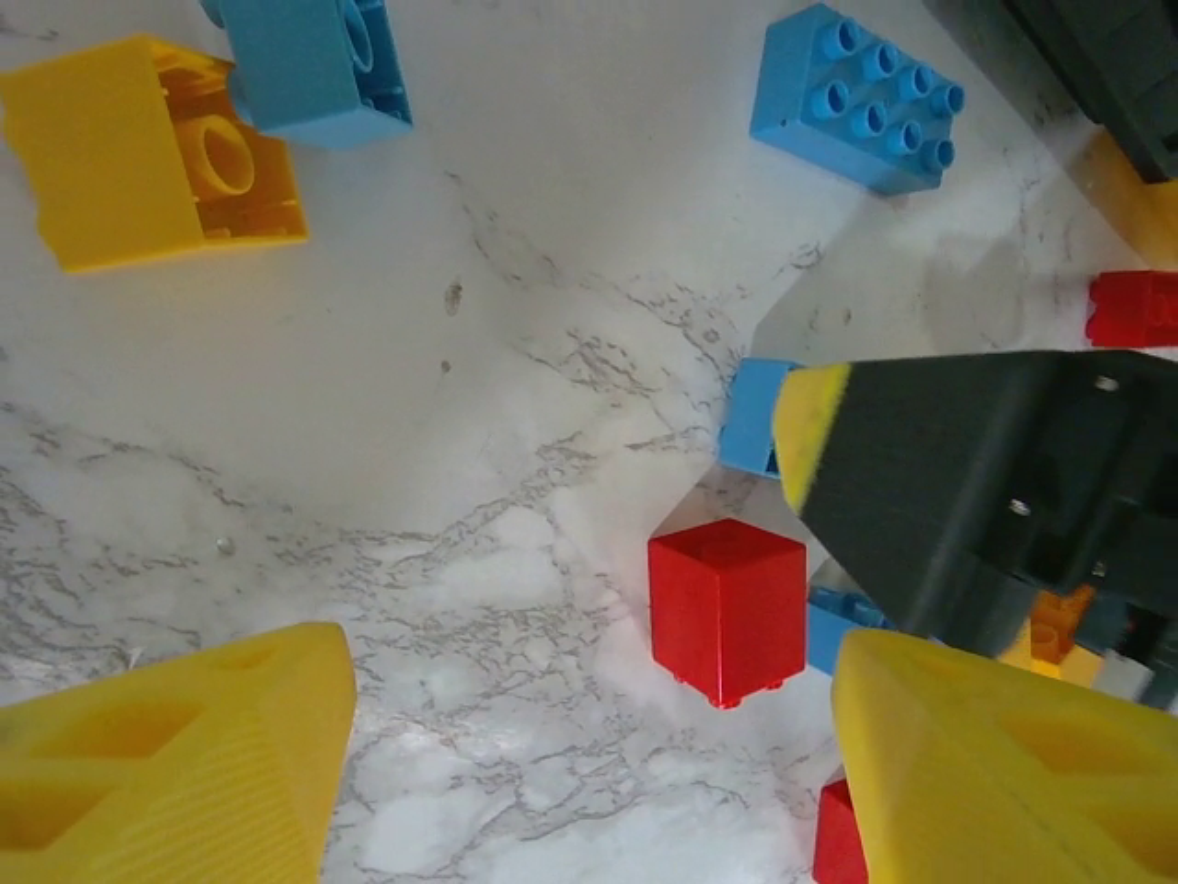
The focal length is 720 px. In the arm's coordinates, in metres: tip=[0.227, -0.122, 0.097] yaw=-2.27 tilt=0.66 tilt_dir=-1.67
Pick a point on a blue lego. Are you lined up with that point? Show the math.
Blue lego: at (853, 105)
Going straight down, the gripper lands at: (392, 510)
Gap right in the picture ≈ 0.124 m
Gap up in the picture ≈ 0.104 m
Picture right, in the arm's axes = (cos(yaw), sin(yaw)) = (cos(-2.27), sin(-2.27)) = (-0.644, -0.765)
Picture up, in the arm's axes = (-sin(yaw), cos(yaw)) = (0.765, -0.644)
Move = gap right × picture right + gap up × picture up = 0.124 × (-0.644, -0.765) + 0.104 × (0.765, -0.644) = (0.000, -0.162) m
Target = tip + move = (0.227, -0.122) + (0.000, -0.162) = (0.227, -0.284) m
Length of the move = √(0.000² + (-0.162)²) = 0.162 m
Lined up (within 0.02 m)? 0.162 ≥ 0.02, so no
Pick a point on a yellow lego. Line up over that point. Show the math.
Yellow lego: at (129, 139)
Going straight down, the gripper lands at: (392, 510)
Gap right in the picture ≈ -0.047 m
Gap up in the picture ≈ 0.073 m
Picture right, in the arm's axes = (cos(yaw), sin(yaw)) = (cos(-2.27), sin(-2.27)) = (-0.644, -0.765)
Picture up, in the arm's axes = (-sin(yaw), cos(yaw)) = (0.765, -0.644)
Move = gap right × picture right + gap up × picture up = -0.047 × (-0.644, -0.765) + 0.073 × (0.765, -0.644) = (0.086, -0.011) m
Target = tip + move = (0.227, -0.122) + (0.086, -0.011) = (0.313, -0.133) m
Length of the move = √(0.086² + (-0.011)²) = 0.087 m
Already lined up (within 0.02 m)? 0.087 ≥ 0.02, so no
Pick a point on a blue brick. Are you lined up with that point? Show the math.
Blue brick: at (746, 437)
Going straight down, the gripper lands at: (392, 510)
Gap right in the picture ≈ 0.100 m
Gap up in the picture ≈ 0.012 m
Picture right, in the arm's axes = (cos(yaw), sin(yaw)) = (cos(-2.27), sin(-2.27)) = (-0.644, -0.765)
Picture up, in the arm's axes = (-sin(yaw), cos(yaw)) = (0.765, -0.644)
Move = gap right × picture right + gap up × picture up = 0.100 × (-0.644, -0.765) + 0.012 × (0.765, -0.644) = (-0.055, -0.084) m
Target = tip + move = (0.227, -0.122) + (-0.055, -0.084) = (0.172, -0.206) m
Length of the move = √((-0.055)² + (-0.084)²) = 0.100 m
Lined up (within 0.02 m)? 0.100 ≥ 0.02, so no
